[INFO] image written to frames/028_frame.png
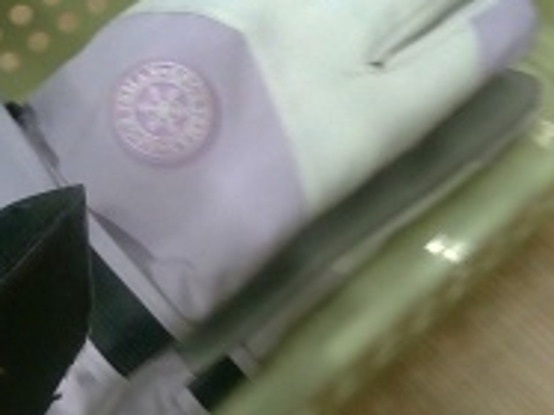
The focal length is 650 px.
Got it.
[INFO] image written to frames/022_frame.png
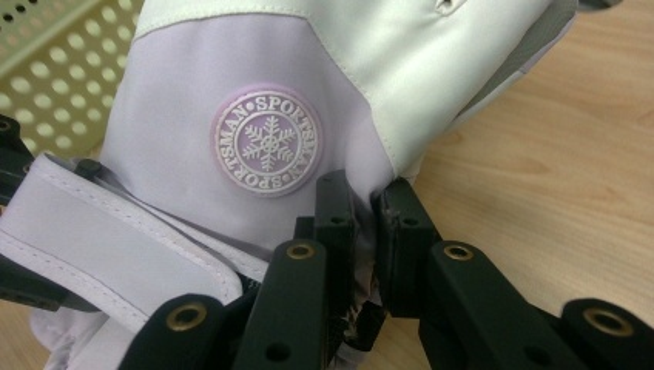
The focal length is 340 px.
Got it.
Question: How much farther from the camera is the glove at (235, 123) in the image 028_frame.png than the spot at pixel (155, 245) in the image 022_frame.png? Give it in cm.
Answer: 9.8 cm

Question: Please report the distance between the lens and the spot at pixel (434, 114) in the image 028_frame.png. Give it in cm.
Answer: 18.8 cm

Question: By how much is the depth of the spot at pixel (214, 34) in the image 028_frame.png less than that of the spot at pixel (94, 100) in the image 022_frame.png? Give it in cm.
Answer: 6.6 cm

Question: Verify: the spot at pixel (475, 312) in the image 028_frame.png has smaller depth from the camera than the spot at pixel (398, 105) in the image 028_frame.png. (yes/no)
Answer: no

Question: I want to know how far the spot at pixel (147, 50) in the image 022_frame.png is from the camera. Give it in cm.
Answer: 8.7 cm

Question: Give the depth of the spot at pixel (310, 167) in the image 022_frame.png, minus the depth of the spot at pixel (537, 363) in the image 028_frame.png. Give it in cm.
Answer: -10.8 cm

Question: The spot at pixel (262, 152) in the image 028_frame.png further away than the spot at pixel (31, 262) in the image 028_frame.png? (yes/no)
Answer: yes

